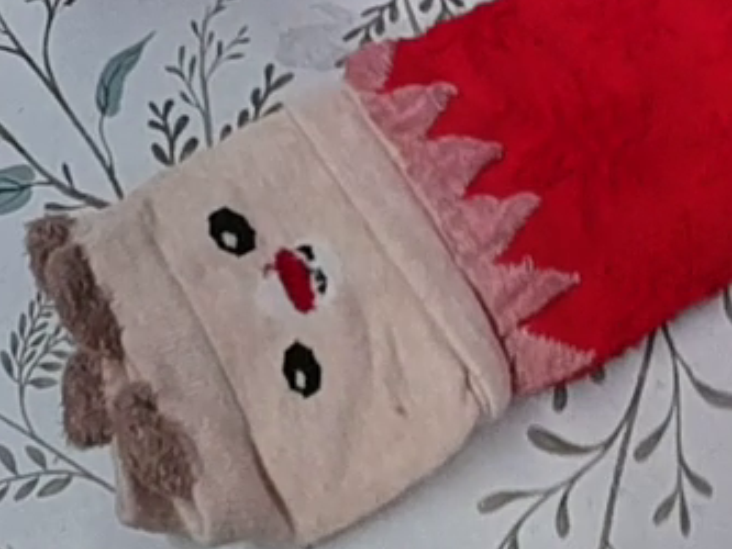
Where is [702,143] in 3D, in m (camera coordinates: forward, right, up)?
(0.142, 0.069, 0.026)

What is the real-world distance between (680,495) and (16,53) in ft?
0.67

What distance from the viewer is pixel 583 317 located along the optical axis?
0.13 meters

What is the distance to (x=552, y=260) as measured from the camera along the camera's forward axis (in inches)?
5.34

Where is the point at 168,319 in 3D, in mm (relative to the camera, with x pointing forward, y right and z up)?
(138, -37, -9)

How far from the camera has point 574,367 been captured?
12.7 cm

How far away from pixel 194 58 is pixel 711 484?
0.508 ft

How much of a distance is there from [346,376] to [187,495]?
0.03m

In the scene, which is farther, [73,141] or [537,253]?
[73,141]

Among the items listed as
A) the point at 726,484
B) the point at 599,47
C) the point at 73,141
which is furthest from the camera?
the point at 73,141

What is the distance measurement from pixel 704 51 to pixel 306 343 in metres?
0.11

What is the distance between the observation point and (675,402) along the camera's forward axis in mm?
134

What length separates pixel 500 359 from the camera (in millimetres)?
127

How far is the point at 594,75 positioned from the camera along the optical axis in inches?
5.94

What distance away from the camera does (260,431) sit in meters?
0.13

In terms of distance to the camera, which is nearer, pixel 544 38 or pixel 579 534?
pixel 579 534

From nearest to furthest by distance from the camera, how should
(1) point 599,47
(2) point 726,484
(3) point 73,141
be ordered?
(2) point 726,484 < (1) point 599,47 < (3) point 73,141

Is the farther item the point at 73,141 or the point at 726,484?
the point at 73,141

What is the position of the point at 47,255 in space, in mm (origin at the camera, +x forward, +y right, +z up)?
(143, -65, 4)

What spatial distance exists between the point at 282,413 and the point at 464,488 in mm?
36

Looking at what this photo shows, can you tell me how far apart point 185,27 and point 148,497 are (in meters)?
0.12

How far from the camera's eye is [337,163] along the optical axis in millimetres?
143

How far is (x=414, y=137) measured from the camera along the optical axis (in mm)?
142
